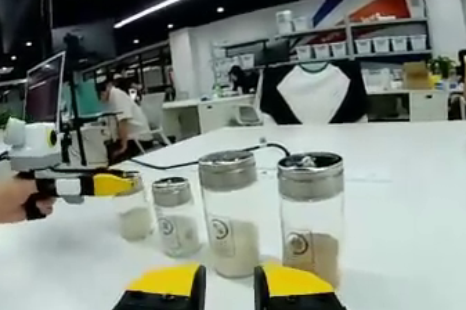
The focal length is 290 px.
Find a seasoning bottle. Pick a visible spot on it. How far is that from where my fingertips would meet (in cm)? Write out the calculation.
Where the fingertips would meet: pixel (253, 253), depth ≈ 12.8 cm
Seasoning bottle: pixel (227, 175), depth ≈ 25.5 cm
Forward = object depth - fingertip depth = 25.5 - 12.8 = 12.7 cm
Right of the fingertips ≈ -1.2 cm
Down from the fingertips ≈ -2.0 cm
Straight-line distance = √(forward² + right² + down²) = √(12.7² + (-1.2)² + (-2.0)²) = 12.9 cm
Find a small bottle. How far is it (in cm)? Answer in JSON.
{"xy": [310, 176], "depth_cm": 20.3}
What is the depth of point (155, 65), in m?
5.824
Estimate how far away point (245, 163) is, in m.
0.261
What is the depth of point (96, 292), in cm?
25.1
